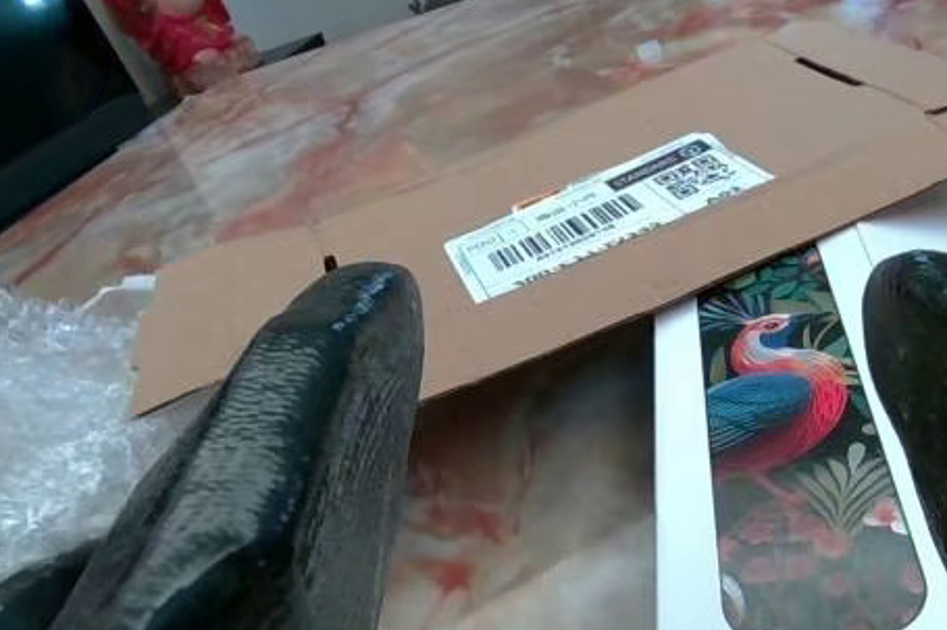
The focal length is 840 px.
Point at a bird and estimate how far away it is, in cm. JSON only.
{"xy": [783, 400], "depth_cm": 19.3}
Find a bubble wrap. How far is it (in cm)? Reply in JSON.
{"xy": [3, 389], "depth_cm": 23.7}
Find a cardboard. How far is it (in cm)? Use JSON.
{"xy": [858, 119], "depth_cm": 26.2}
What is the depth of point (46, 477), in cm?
21.6
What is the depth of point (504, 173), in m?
0.33
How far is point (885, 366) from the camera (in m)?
0.10
